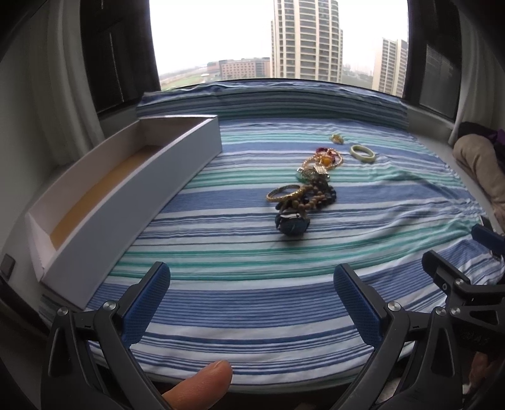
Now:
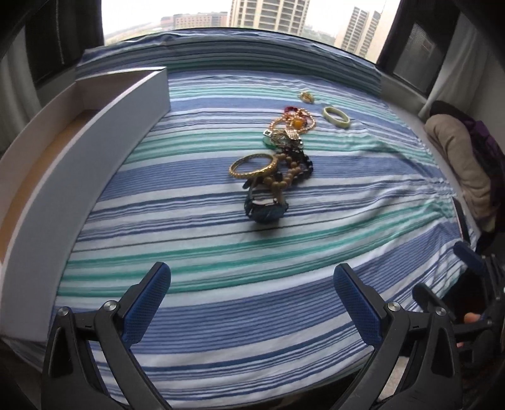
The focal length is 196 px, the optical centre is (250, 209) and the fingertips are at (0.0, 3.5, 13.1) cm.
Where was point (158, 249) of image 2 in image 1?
[204, 248]
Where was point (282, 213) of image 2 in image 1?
[305, 227]
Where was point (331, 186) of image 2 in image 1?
[351, 210]
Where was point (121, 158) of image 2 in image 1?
[181, 185]
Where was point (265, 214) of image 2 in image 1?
[291, 227]
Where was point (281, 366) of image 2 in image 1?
[290, 353]
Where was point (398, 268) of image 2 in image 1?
[414, 280]
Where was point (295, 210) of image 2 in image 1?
[318, 227]
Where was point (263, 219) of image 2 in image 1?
[289, 232]
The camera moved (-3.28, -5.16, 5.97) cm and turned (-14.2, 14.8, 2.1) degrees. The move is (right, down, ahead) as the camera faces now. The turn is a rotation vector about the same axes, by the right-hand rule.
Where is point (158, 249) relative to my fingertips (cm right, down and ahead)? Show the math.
In image 1: (204, 248)
Lens distortion: small
With the camera's turn undone = (204, 248) rotated by (14.2, -14.8, -2.1) degrees = (148, 203)
Disparity in y = 203 - 249 = -46 px
Pixels from centre = 203 - 209 = -6 px
Depth = (focal length * move down - pixels from centre * move ahead) / disparity = (196 * (-5.16) - (-6) * 5.97) / (-46) = (-1011.36 - (-35.82)) / (-46) = -975.54 / (-46) = 21.2 cm
Right of the camera ≈ -11.1 cm
Down from the camera ≈ 4.9 cm
Offset = (right, down, depth) - fingertips = (-11.1, 4.9, 21.2) - (0.0, 3.5, 13.1) = (-11.1, 1.4, 8.1) cm
If I closed now, would that point be between the fingertips? no
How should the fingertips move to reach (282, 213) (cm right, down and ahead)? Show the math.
In image 1: (305, 227)
Lens distortion: small
With the camera's turn undone = (305, 227) rotated by (14.2, -14.8, -2.1) degrees = (253, 177)
Disparity in y = 177 - 213 = -36 px
Pixels from centre = 177 - 209 = -32 px
Depth = (focal length * move down - pixels from centre * move ahead) / disparity = (196 * (-5.16) - (-32) * 5.97) / (-36) = (-1011.36 - (-191.04)) / (-36) = -820.32 / (-36) = 22.8 cm
Right of the camera = (x - centre x) * depth / focal length = (282 - 250) * 22.8 / 196 = 3.7 cm
Down from the camera = (y - centre y) * depth / focal length = (213 - 209) * 22.8 / 196 = 0.5 cm
Offset = (right, down, depth) - fingertips = (3.7, 0.5, 22.8) - (0.0, 3.5, 13.1) = (3.7, -3.0, 9.7) cm
If I closed now, would that point be between the fingertips? no
